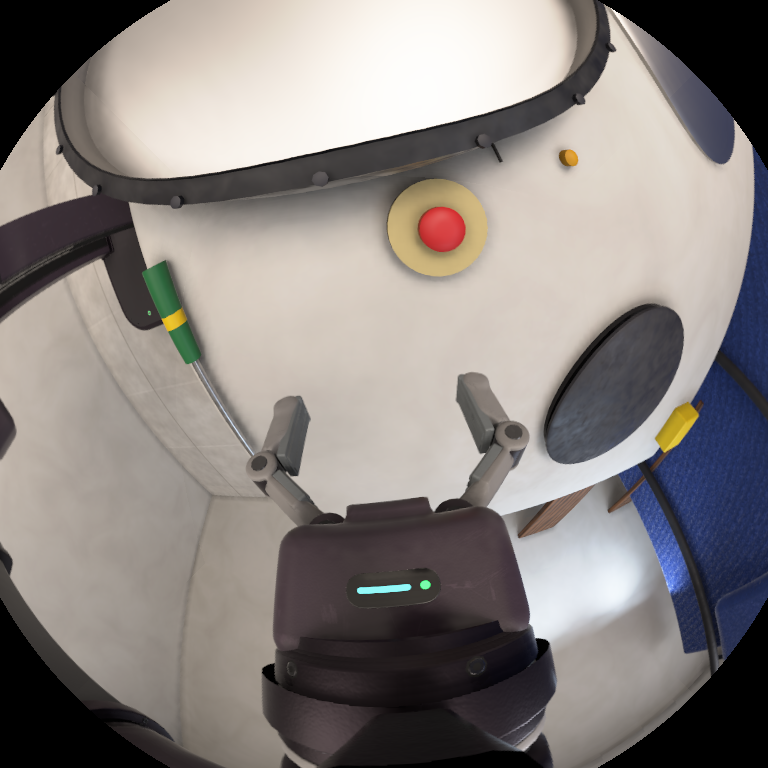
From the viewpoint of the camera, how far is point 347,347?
42.5cm

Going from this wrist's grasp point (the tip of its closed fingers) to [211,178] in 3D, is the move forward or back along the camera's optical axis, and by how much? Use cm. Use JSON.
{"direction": "forward", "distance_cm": 5.1}

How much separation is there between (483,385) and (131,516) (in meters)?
2.37

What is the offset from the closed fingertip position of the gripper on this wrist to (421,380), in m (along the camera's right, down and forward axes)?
(0.070, -0.012, 0.358)

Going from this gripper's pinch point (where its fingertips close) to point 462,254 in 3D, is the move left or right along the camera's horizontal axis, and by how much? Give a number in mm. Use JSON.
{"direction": "right", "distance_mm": 108}

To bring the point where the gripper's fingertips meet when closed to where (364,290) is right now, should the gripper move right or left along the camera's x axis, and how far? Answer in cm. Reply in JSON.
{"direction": "left", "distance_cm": 2.7}

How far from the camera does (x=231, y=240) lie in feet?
0.97

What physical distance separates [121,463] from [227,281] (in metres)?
2.01

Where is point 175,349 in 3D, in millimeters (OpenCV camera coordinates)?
(-1185, -196, 1171)

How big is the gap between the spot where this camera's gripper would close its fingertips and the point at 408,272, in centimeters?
28.8

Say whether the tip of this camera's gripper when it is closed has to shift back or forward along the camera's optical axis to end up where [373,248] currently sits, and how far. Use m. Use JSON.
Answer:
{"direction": "forward", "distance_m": 0.208}

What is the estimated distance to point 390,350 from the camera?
1.425ft

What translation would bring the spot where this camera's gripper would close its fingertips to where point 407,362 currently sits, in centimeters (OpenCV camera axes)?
(4.2, -4.3, 33.2)

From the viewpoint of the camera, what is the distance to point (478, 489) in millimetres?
74

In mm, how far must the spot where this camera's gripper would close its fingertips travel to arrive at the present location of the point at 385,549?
77

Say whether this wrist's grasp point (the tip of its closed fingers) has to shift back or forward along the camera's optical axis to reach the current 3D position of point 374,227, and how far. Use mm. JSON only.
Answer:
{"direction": "forward", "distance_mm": 190}

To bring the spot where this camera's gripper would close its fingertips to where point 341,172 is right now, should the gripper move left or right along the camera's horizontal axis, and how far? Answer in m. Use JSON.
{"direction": "left", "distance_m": 0.039}

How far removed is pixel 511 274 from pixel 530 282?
4.1cm

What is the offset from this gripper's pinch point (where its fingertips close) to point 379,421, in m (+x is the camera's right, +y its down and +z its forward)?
(-0.008, 0.071, 0.419)

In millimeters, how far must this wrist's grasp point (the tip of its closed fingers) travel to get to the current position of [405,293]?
291
